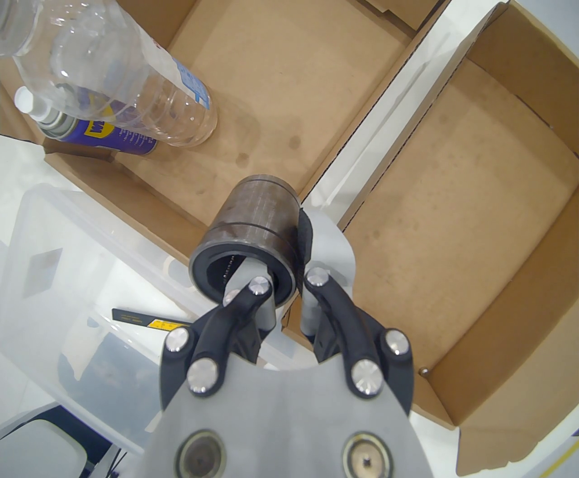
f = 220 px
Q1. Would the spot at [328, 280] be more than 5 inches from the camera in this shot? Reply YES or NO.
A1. NO

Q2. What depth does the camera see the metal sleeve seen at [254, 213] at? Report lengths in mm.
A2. roughly 107 millimeters

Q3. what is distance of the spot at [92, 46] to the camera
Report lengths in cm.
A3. roughly 8.7 centimeters

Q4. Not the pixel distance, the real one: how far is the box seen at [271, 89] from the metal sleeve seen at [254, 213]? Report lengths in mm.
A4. roughly 170 millimeters

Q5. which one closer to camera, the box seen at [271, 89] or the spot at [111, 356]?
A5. the box seen at [271, 89]

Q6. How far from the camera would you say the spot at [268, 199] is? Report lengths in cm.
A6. roughly 11.9 centimeters

